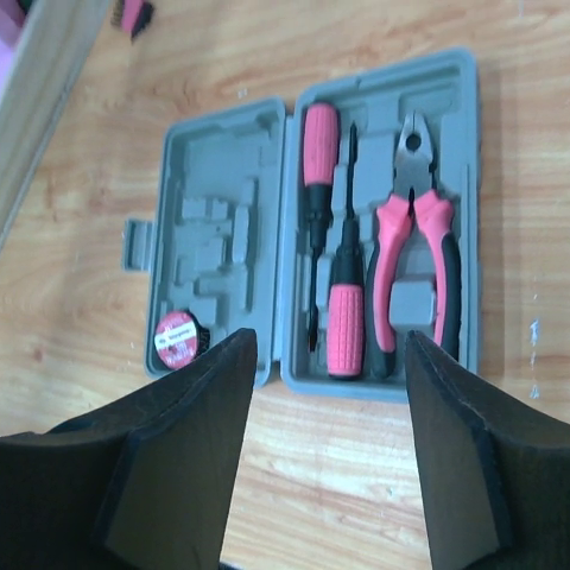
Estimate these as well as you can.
Along the gripper's pointing direction, how far is the fingertip plane from the case? No need to be exact.
Answer:
Looks like 152mm.
left or right of the jaws: the case
Answer:
Confirmed: left.
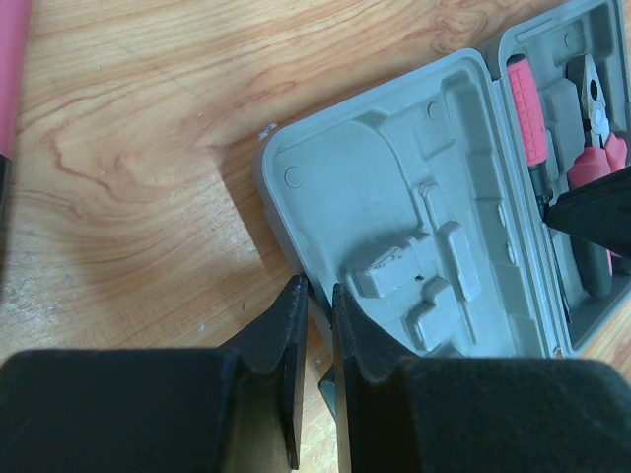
Along the gripper's pointing direction, how far is the fingertip plane from the case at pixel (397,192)? No need to be exact.
Answer:
Looks like 50mm.
left or right of the jaws: the case
Answer:
Confirmed: right.
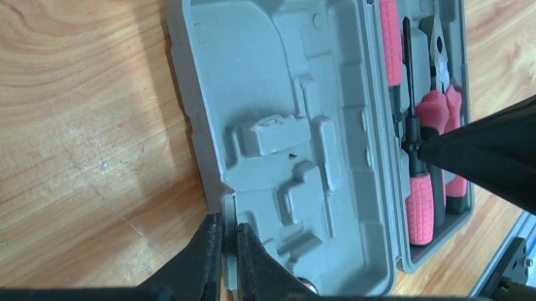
Along the gripper's pointing direction, how far is the fingertip plane from the case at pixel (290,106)? No need to be exact.
Answer:
Looks like 82mm.
left or right of the jaws: the case
Answer:
Confirmed: right.
